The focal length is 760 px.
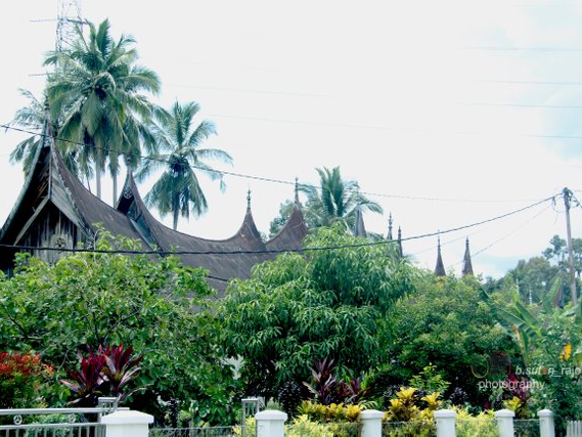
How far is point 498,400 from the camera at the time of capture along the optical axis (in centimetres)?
1909

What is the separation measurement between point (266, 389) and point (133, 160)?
78.5 ft

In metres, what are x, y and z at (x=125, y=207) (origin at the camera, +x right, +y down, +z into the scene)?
(-5.14, -0.35, 23.61)

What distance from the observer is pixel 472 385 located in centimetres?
2129

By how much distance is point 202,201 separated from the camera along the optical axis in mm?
41316

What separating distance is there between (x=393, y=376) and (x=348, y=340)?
614 cm

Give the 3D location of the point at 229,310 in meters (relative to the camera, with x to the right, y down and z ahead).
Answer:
(-1.21, 1.81, 14.98)

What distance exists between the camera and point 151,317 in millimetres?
12877

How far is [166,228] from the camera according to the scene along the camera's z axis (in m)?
24.1

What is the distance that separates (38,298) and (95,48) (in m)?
24.5

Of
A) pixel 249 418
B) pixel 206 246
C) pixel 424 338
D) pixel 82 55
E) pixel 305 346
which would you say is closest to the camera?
pixel 249 418

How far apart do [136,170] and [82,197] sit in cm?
2110

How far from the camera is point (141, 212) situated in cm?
2283

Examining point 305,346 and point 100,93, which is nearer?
point 305,346

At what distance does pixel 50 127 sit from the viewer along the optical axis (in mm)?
18942

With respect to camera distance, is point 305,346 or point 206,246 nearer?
point 305,346

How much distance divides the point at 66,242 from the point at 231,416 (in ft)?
27.5

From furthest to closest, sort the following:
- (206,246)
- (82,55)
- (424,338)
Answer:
1. (82,55)
2. (206,246)
3. (424,338)

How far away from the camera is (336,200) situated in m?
43.7

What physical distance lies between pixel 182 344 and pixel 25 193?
8980mm

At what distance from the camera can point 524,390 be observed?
16809 mm

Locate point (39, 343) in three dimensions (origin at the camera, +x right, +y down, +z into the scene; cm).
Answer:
(-418, 207, 1267)

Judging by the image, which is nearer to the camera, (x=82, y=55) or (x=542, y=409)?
(x=542, y=409)
